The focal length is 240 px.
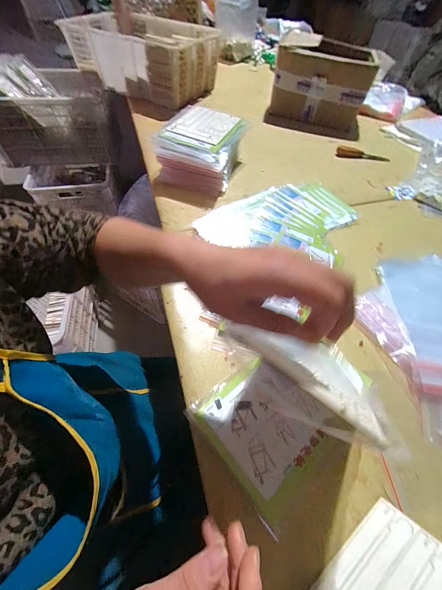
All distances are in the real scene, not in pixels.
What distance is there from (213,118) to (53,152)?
1.069 m

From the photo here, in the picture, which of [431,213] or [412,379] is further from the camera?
[431,213]

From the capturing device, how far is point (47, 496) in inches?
8.75

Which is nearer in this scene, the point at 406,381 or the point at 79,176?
the point at 406,381

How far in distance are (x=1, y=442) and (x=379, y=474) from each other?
0.388 metres

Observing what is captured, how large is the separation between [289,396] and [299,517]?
0.405 feet

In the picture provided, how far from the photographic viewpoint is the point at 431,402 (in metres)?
0.329

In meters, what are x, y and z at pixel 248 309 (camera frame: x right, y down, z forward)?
(0.021, 0.012, 0.186)

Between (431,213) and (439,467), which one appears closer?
(439,467)

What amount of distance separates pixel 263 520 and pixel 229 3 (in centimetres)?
196.2

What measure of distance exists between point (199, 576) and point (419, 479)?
10.98 inches

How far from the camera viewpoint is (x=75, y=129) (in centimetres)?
123.0

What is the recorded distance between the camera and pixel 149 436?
0.415 metres

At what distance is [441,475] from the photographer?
289 millimetres

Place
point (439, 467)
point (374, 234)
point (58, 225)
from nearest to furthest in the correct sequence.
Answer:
point (58, 225) < point (439, 467) < point (374, 234)

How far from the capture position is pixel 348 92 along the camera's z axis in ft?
2.614

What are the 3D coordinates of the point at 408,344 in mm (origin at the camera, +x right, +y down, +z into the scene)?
(286, 77, 364)

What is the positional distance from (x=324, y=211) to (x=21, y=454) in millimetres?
643

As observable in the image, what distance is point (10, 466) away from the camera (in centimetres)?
19.5

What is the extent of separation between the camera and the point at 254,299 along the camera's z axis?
0.580ft

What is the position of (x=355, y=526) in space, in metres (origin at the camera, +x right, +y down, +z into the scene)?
(0.145, 0.250, 0.257)

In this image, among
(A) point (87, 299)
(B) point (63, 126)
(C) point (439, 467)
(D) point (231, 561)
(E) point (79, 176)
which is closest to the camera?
(D) point (231, 561)

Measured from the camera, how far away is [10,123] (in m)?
1.109
